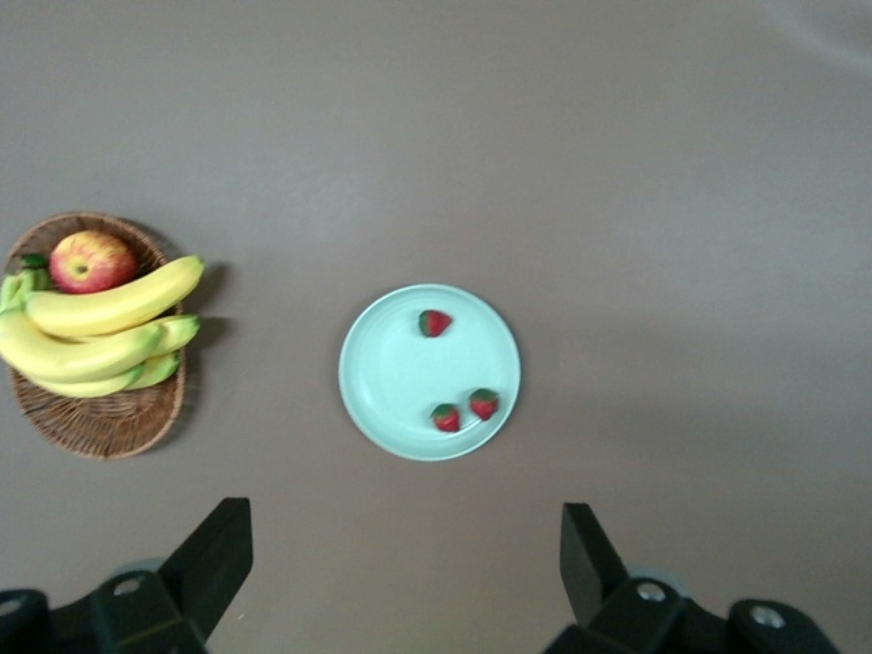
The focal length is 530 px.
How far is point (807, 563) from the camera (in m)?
0.618
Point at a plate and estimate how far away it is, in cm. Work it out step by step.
Location: (398, 374)
Edge pixels: (339, 371), (519, 371)
Size in the image = 519 - 339 = 180 px
True size ≈ 20.0 cm
Distance = focal length * true size / size in the image = 530 * 20.0 / 180 = 58.9 cm
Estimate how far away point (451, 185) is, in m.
0.580
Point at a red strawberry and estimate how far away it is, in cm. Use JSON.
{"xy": [483, 401], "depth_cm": 58.3}
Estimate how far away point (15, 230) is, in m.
0.605
